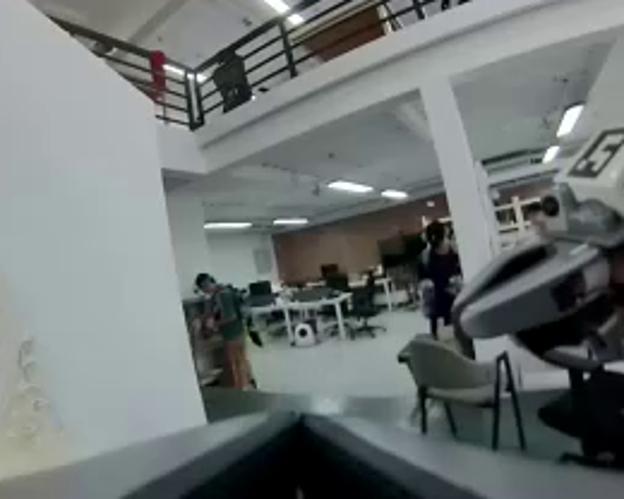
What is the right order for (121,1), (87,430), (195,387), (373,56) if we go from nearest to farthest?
(87,430) < (195,387) < (373,56) < (121,1)

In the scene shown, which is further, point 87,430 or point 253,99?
point 253,99

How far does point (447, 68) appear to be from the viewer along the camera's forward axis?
2474 mm

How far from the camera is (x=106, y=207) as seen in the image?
1.17 meters

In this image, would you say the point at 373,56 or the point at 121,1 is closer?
the point at 373,56

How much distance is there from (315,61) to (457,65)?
1325 millimetres

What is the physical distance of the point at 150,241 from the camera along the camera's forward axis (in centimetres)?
132.2

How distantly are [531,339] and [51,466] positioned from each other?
3.538 feet

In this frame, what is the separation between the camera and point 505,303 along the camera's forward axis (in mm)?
219

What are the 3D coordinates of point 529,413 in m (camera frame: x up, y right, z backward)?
(-1.116, 1.485, -2.161)

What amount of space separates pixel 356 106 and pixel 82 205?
2363 mm

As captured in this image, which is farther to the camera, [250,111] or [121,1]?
[121,1]

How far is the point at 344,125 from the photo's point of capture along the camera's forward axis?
321.0 centimetres

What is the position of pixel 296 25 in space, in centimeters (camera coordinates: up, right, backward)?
(219.9, -13.0, -318.6)

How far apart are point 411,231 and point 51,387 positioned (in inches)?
225.49

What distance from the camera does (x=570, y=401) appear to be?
1321mm

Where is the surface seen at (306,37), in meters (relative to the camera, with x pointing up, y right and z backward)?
(2.020, -0.037, -3.131)

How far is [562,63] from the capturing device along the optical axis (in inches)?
99.99

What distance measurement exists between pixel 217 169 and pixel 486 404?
3.24 m

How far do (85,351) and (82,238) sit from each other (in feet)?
1.23

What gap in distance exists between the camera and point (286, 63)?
10.691 feet

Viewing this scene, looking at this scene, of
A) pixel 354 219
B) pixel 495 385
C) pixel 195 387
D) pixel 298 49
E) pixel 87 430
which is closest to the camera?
pixel 87 430

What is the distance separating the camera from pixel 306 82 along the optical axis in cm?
300.6
